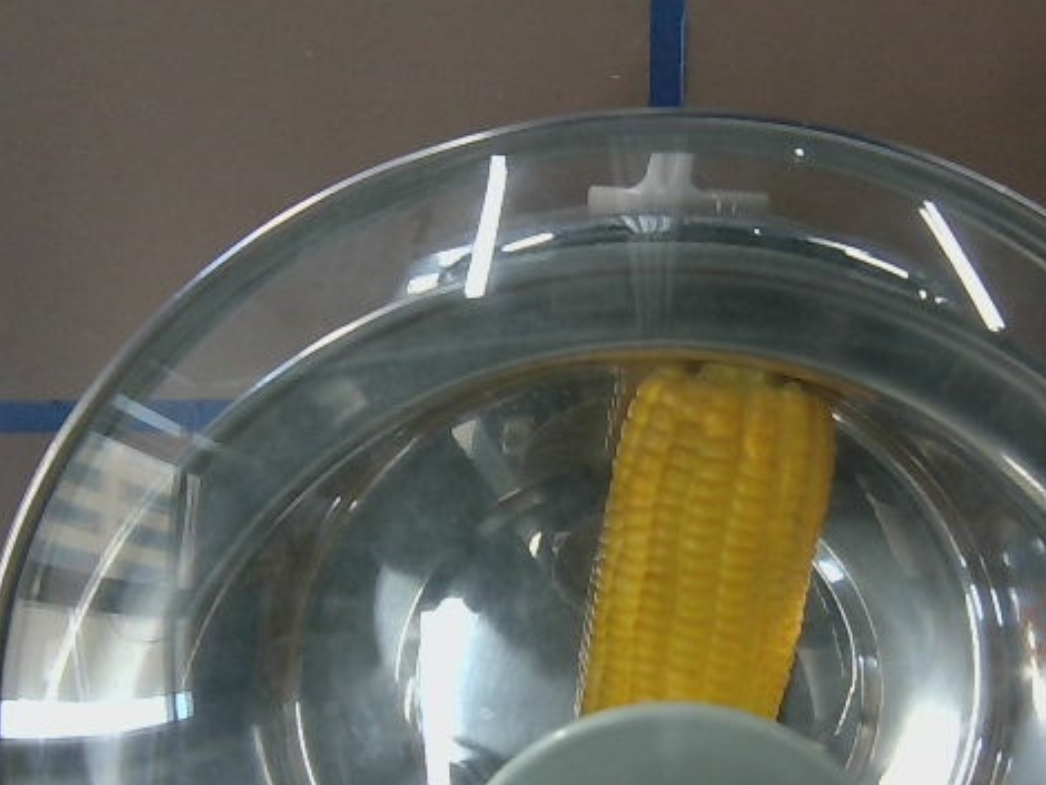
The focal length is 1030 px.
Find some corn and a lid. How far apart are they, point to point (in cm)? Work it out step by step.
Corn: at (717, 499), depth ≈ 22.2 cm
Lid: at (288, 608), depth ≈ 23.8 cm
Gap across the image ≈ 10.1 cm
Depth gap = 23.8 − 22.2 = 1.6 cm
Total distance = √(gap across the image² + depth gap²) = √(10.1² + 1.6²) = 10.2 cm
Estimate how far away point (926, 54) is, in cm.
29.3
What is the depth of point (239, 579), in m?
0.206
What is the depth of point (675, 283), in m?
0.204
